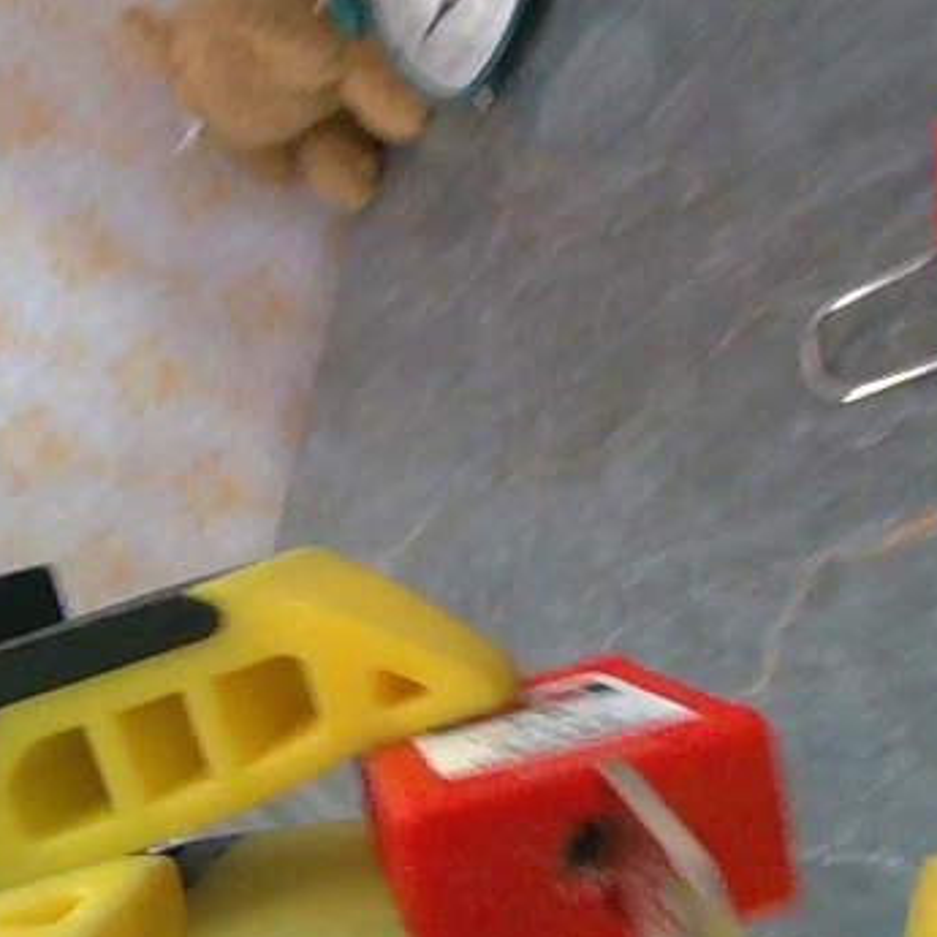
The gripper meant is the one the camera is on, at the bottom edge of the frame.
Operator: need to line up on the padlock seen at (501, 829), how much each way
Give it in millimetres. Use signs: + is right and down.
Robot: [-4, -4]
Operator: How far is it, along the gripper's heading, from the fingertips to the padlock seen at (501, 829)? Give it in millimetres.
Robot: 5
